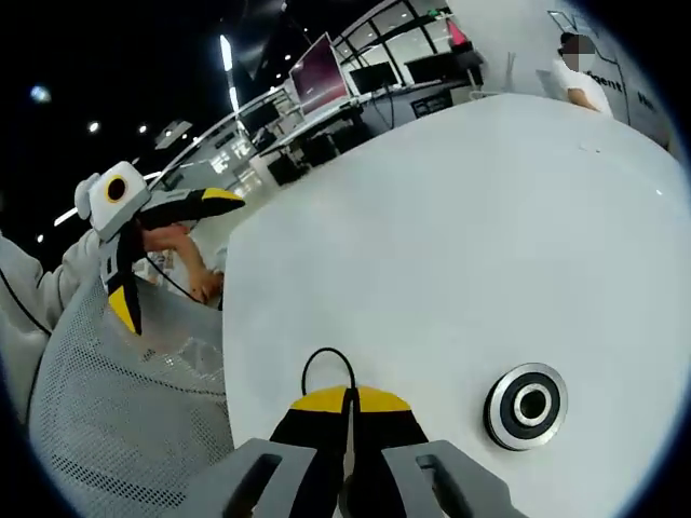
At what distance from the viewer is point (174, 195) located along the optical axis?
18.5cm

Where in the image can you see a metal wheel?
[526, 405]

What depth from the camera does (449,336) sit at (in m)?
0.123

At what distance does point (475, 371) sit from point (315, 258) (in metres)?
0.183

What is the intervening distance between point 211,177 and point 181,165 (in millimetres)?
868

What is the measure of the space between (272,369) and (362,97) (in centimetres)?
273.8

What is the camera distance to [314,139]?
3135 mm

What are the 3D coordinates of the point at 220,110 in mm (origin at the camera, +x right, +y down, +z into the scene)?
(-2778, -3604, 3422)

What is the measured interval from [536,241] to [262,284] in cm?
27.4

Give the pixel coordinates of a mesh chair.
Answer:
(120, 410)

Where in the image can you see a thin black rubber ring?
(325, 362)

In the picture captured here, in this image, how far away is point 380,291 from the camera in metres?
0.169

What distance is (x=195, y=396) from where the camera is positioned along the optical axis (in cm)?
20.4

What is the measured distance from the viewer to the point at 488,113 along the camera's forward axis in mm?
376

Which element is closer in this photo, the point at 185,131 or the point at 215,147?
the point at 185,131

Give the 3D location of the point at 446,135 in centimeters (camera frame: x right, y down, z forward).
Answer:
(18.5, -26.5, 34.3)

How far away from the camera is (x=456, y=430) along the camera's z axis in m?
0.085

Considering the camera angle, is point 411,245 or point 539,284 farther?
point 411,245

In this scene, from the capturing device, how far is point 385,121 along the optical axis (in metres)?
1.769
